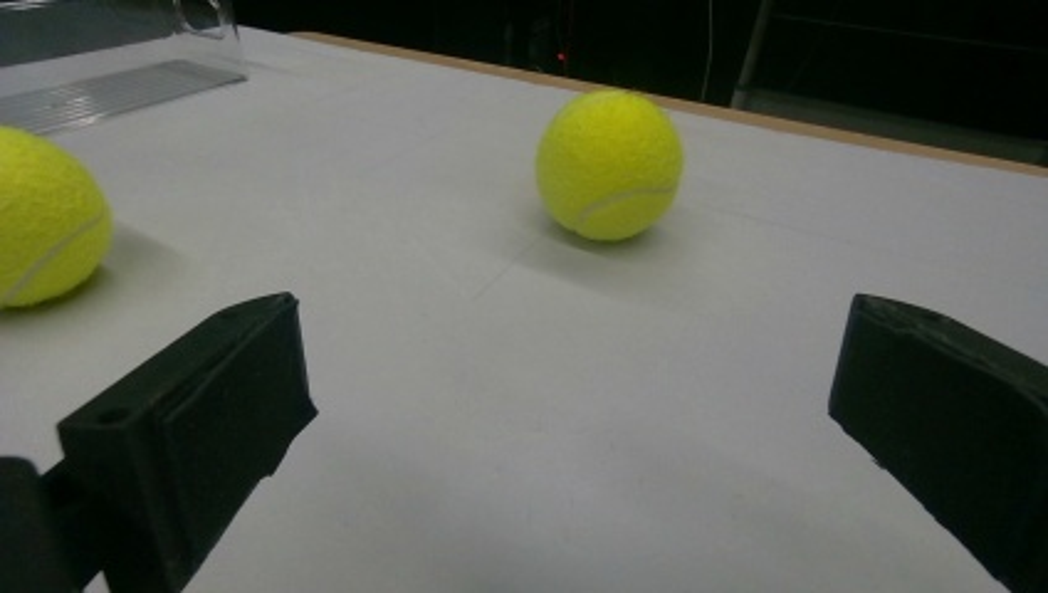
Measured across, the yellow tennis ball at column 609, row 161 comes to 6 centimetres.
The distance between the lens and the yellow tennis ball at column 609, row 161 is 22 centimetres.
